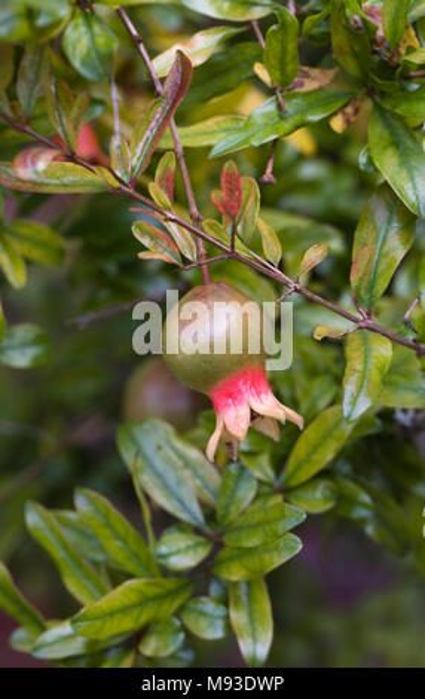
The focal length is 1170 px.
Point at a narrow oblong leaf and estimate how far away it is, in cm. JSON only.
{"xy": [159, 113], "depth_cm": 41.5}
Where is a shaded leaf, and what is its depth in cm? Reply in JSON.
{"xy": [131, 607], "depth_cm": 46.9}
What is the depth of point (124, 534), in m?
0.492
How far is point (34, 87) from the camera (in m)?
0.450
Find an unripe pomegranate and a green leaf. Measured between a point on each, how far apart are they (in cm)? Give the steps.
Unripe pomegranate: pixel (225, 362), depth ≈ 42.6 cm
Green leaf: pixel (281, 122), depth ≈ 44.7 cm
Gap in the image plane ≈ 9.4 cm
Depth gap = 44.7 - 42.6 = 2.1 cm
Straight-line distance = √(gap in the image plane² + depth gap²) = √(9.4² + 2.1²) = 9.6 cm
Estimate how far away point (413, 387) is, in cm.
46.1
